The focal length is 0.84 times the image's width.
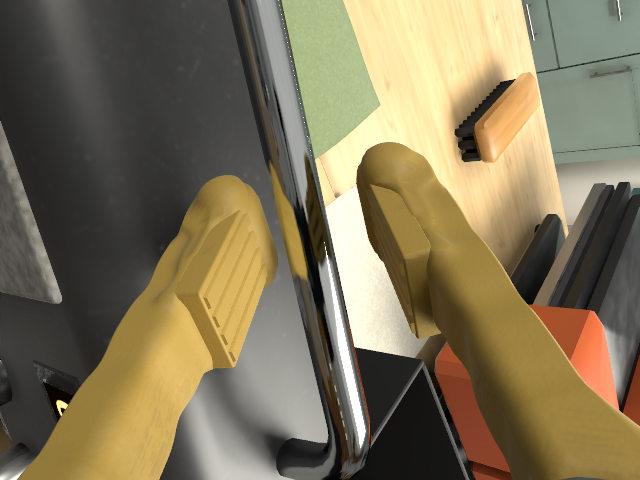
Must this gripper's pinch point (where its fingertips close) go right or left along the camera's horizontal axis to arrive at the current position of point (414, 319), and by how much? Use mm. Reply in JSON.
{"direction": "right", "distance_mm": 19}

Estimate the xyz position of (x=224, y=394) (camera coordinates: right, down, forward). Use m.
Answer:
(-0.027, 0.043, 0.152)

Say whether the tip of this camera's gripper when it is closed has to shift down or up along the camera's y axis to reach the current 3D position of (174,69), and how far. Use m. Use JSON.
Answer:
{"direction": "up", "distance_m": 0.037}

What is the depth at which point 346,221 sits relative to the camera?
435mm

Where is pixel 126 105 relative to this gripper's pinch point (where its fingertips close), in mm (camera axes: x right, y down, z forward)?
(-45, -25, -7)

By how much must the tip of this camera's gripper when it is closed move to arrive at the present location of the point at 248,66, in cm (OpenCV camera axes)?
(-1.5, -3.1, -1.6)

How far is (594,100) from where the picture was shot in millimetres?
2094

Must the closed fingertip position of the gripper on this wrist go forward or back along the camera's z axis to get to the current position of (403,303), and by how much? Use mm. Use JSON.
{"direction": "back", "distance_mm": 25}

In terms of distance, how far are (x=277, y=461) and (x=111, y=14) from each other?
0.13 meters

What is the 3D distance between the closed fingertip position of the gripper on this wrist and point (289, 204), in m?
0.01

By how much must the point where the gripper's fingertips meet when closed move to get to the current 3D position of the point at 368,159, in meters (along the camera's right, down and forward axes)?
(0.012, -0.011, -0.016)

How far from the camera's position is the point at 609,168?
2325 mm

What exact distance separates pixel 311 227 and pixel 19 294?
0.282 ft

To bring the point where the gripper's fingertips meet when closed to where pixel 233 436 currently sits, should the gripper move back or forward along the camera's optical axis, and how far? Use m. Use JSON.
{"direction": "forward", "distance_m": 0.019}

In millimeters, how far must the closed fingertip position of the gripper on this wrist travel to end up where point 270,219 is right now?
31

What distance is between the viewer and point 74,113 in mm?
122

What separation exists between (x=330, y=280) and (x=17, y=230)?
0.257 feet

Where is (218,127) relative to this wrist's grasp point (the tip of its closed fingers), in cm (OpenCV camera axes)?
(-2.7, -2.4, 1.3)

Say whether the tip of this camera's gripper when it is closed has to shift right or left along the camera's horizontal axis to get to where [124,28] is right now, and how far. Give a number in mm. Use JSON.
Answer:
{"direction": "left", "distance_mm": 45}

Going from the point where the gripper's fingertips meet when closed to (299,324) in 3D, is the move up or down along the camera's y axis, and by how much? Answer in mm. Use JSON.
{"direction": "down", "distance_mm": 34}
